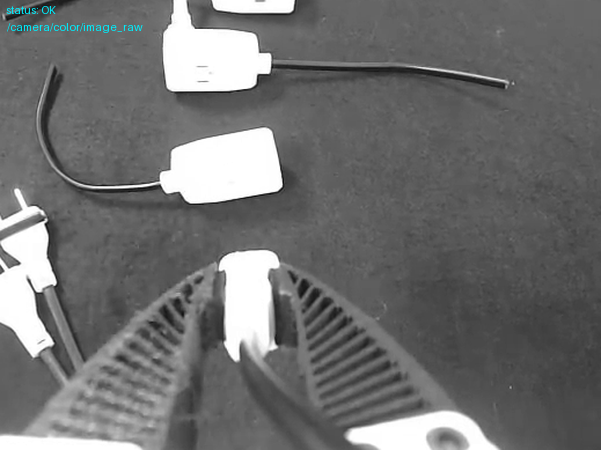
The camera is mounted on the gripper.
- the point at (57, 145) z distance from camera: 264 millimetres
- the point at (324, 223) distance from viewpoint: 246 millimetres
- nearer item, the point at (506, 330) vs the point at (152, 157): the point at (506, 330)
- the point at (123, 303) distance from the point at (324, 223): 98 millimetres
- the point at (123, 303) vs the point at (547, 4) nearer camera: the point at (123, 303)
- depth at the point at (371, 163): 257 millimetres
